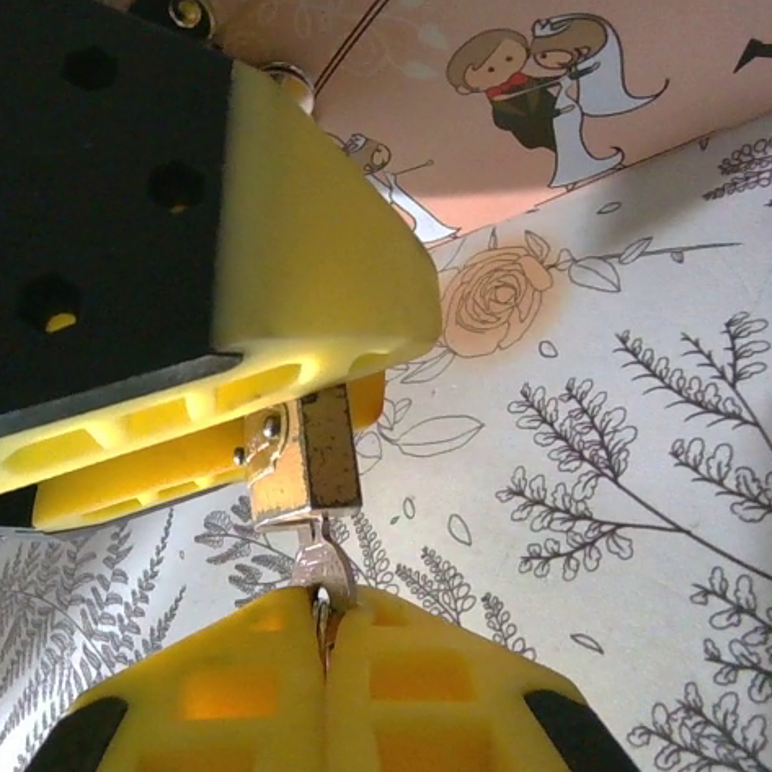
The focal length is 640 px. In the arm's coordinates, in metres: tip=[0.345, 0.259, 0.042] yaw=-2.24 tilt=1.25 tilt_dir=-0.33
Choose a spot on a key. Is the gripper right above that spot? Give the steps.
Key: at (319, 563)
Where the gripper would land: (324, 622)
Error right in the picture ≈ 0.005 m
Error up in the picture ≈ 0.007 m
Picture right, in the arm's axes = (cos(yaw), sin(yaw)) = (cos(-2.24), sin(-2.24)) = (-0.620, -0.784)
Picture up, in the arm's axes = (-sin(yaw), cos(yaw)) = (0.784, -0.620)
Move = error right × picture right + error up × picture up = 0.005 × (-0.620, -0.784) + 0.007 × (0.784, -0.620) = (0.002, -0.008) m
Target = tip + move = (0.345, 0.259) + (0.002, -0.008) = (0.347, 0.251) m
Distance to move = √(0.002² + (-0.008)²) = 0.008 m
Lined up (within 0.02 m)? 0.008 < 0.02, so yes
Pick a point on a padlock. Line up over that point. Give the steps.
Padlock: at (315, 457)
Where the gripper would land: (324, 622)
Error right in the picture ≈ 0.016 m
Error up in the picture ≈ 0.014 m
Picture right, in the arm's axes = (cos(yaw), sin(yaw)) = (cos(-2.24), sin(-2.24)) = (-0.620, -0.784)
Picture up, in the arm's axes = (-sin(yaw), cos(yaw)) = (0.784, -0.620)
Move = error right × picture right + error up × picture up = 0.016 × (-0.620, -0.784) + 0.014 × (0.784, -0.620) = (0.001, -0.021) m
Target = tip + move = (0.345, 0.259) + (0.001, -0.021) = (0.346, 0.238) m
Distance to move = √(0.001² + (-0.021)²) = 0.021 m
Lined up before moving (within 0.02 m)? 0.021 ≥ 0.02, so no
